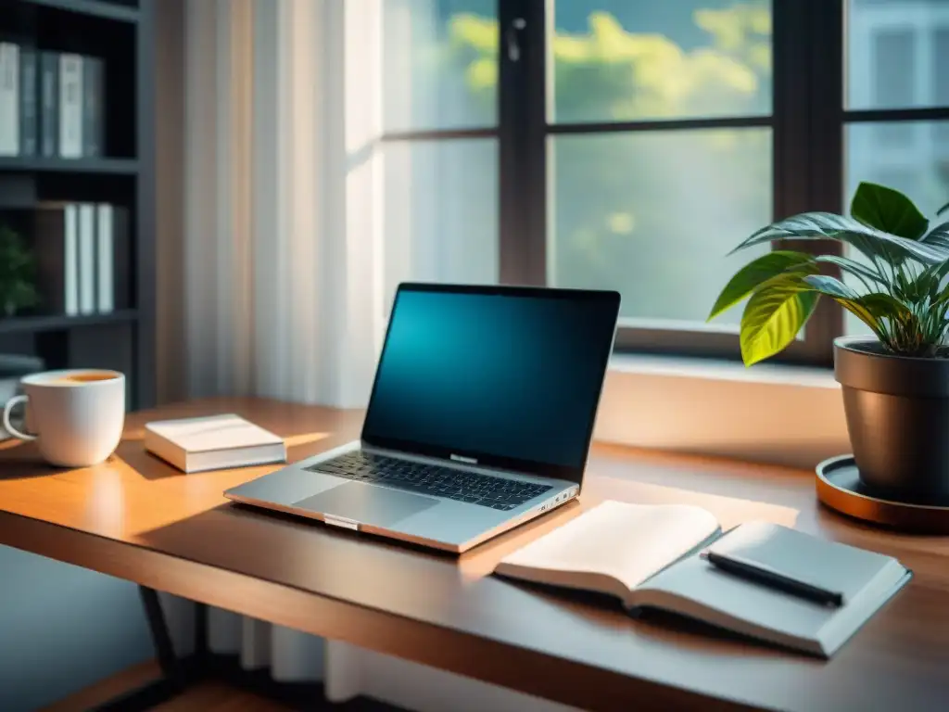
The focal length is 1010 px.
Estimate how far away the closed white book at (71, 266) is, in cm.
184.9
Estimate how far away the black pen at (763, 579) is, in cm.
91.5
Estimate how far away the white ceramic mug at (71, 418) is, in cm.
136.6
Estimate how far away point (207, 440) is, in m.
1.412
